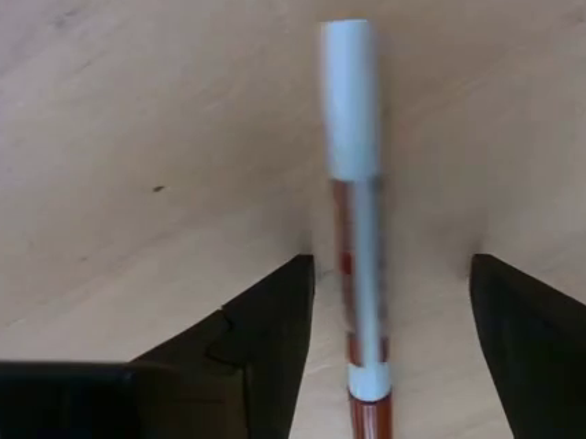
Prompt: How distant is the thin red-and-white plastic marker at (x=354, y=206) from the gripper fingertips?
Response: approx. 2.1 cm

